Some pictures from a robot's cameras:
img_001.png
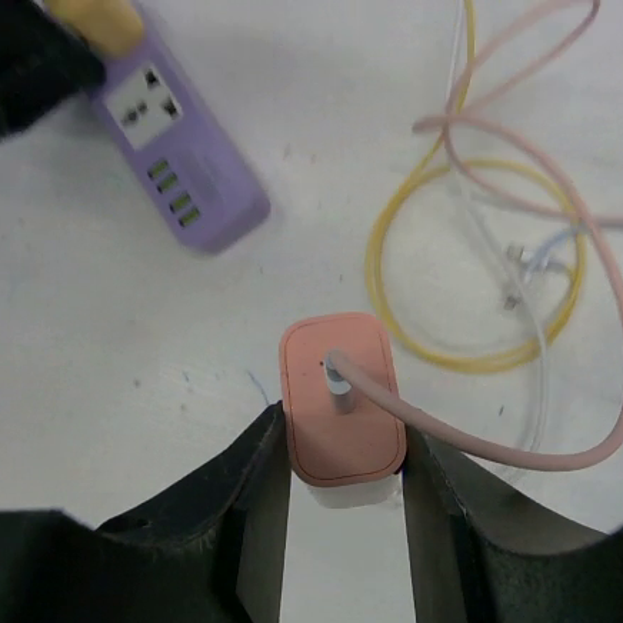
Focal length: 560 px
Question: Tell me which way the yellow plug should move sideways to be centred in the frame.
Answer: Right.

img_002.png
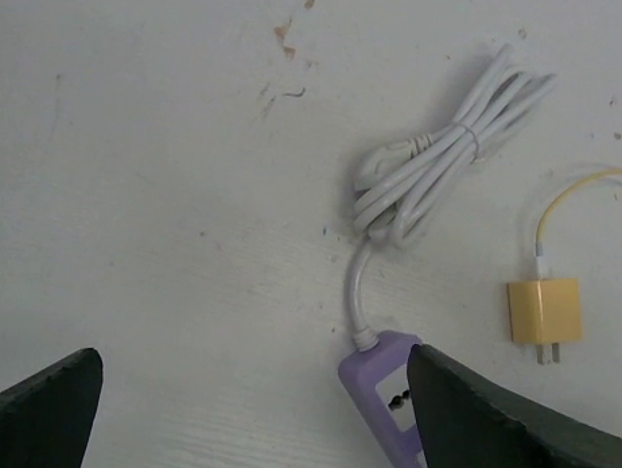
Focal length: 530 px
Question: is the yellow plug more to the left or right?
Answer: Right.

